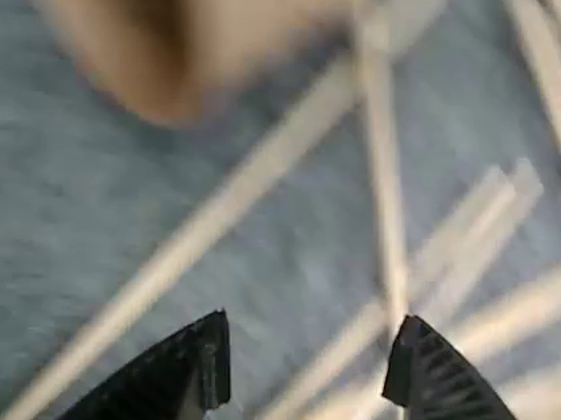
Give me the range from the camera to the spot at pixel [9, 16].
1: 0.086 m
2: 0.401 m
3: 0.240 m
4: 0.143 m
4: 0.143 m
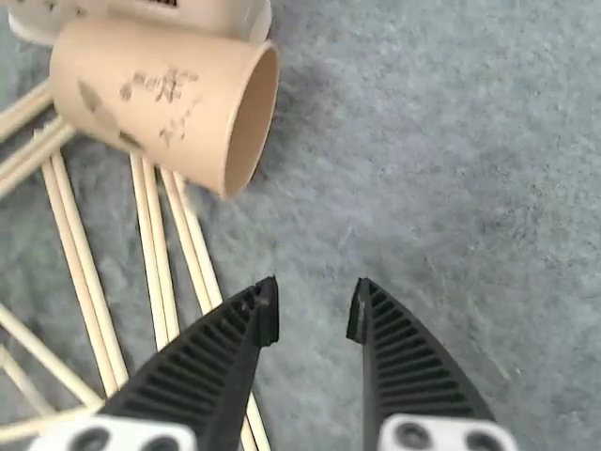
Give me the range from the camera to the spot at pixel [572, 194].
1: 0.139 m
2: 0.458 m
3: 0.252 m
4: 0.077 m
3: 0.252 m
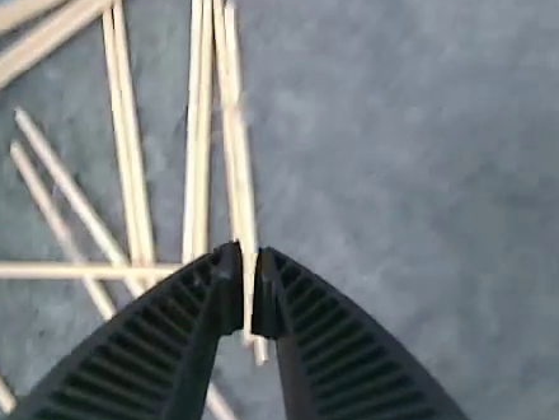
Give me the range from the camera to the spot at pixel [549, 414].
1: 0.201 m
2: 0.513 m
3: 0.321 m
4: 0.818 m
3: 0.321 m
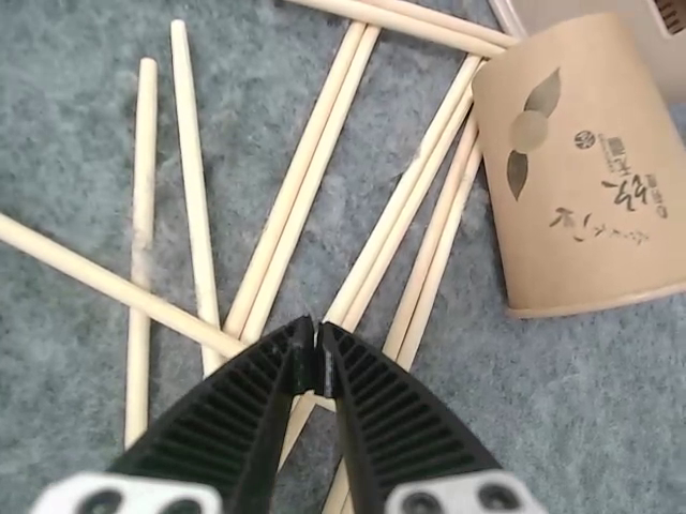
Give me the range from the camera to the spot at pixel [401, 263].
1: 1.458 m
2: 0.177 m
3: 0.357 m
4: 0.721 m
2: 0.177 m
